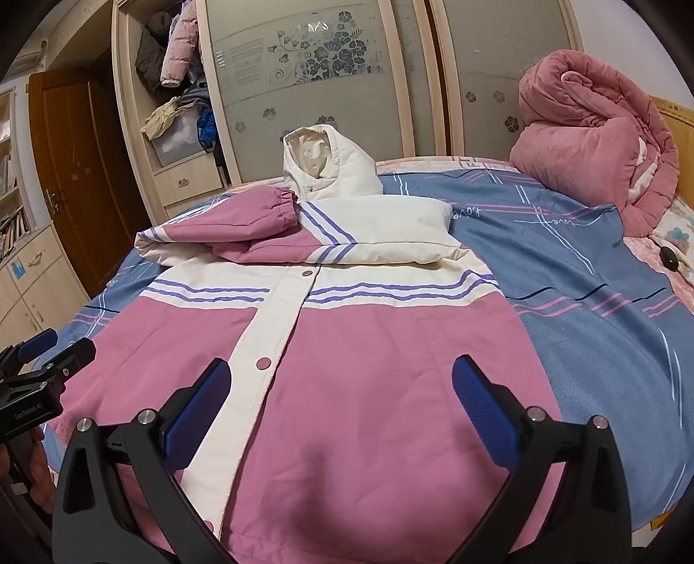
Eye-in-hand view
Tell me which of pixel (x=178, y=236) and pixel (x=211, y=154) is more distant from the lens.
pixel (x=211, y=154)
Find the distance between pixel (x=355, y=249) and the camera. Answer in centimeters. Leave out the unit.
36.2
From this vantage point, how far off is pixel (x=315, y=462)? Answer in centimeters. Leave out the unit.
15.6
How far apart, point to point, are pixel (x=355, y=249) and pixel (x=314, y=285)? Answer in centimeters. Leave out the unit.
7.5
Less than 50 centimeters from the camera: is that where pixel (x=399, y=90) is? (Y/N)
N
